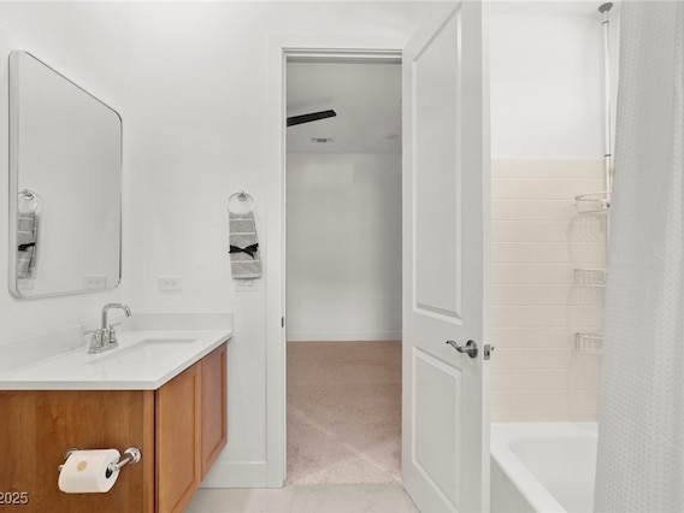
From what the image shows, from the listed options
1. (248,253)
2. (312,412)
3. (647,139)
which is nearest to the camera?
(647,139)

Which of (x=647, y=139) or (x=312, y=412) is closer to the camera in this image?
(x=647, y=139)

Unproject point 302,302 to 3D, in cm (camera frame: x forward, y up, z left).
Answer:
(629, -68, 57)

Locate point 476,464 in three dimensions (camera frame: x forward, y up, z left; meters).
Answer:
(1.55, -0.75, -0.48)

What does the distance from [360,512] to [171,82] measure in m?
2.40

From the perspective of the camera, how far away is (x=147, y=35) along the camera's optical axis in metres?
2.34

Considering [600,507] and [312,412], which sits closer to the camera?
[600,507]

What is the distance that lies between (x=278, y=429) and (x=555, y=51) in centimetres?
244

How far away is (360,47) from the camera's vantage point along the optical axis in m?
2.34

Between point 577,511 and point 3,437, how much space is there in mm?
2325

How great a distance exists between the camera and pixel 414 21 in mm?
2356

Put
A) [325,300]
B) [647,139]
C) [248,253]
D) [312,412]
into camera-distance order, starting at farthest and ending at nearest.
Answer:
[325,300] → [312,412] → [248,253] → [647,139]

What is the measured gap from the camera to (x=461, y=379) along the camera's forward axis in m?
1.65

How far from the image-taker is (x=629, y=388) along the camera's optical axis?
25.5 inches

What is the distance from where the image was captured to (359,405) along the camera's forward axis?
3483mm

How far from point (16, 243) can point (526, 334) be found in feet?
7.28

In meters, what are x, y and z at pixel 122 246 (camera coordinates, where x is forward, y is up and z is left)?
(2.29, 0.05, 1.16)

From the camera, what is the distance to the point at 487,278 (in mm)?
1498

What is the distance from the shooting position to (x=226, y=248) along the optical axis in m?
2.34

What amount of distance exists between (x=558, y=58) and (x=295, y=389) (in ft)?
10.5

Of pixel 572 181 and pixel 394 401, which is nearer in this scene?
pixel 572 181

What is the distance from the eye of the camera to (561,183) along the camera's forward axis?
7.12 feet

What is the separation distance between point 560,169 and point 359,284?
14.2 ft
